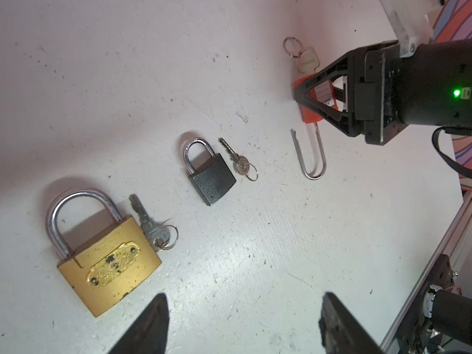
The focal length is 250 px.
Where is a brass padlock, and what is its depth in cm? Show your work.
Location: (108, 266)
Edge pixels: (59, 195), (131, 290)
Size in pixels = √((131 - 59)² + (290 - 195)²) = 119 px
Real size ≈ 7.1 cm
Distance from the camera = focal length × real size / size in pixels = 250 × 7.1 / 119 = 14.9 cm
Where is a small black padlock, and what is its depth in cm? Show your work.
Location: (214, 180)
Edge pixels: (190, 179), (222, 158)
Size in pixels = √((222 - 190)² + (179 - 158)²) = 38 px
Real size ≈ 3.2 cm
Distance from the camera = focal length × real size / size in pixels = 250 × 3.2 / 38 = 21.1 cm
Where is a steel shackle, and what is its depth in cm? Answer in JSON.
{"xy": [78, 192], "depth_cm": 15.7}
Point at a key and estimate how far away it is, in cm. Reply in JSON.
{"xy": [241, 165], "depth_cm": 23.4}
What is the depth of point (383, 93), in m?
0.179
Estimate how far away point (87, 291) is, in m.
0.154
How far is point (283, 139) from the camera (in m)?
0.266
